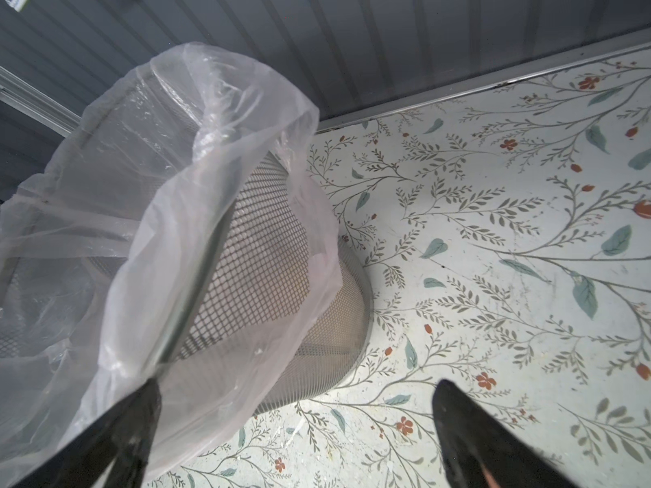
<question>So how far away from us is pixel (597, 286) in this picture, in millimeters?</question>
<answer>275 millimeters</answer>
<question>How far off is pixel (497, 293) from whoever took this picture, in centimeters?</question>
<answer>30.4 centimeters</answer>
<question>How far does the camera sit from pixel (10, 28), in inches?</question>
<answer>15.8 inches</answer>
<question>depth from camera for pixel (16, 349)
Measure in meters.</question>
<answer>0.193 meters</answer>
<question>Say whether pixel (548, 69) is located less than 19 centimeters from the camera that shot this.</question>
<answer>Nope</answer>
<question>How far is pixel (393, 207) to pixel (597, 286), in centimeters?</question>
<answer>20.7 centimeters</answer>
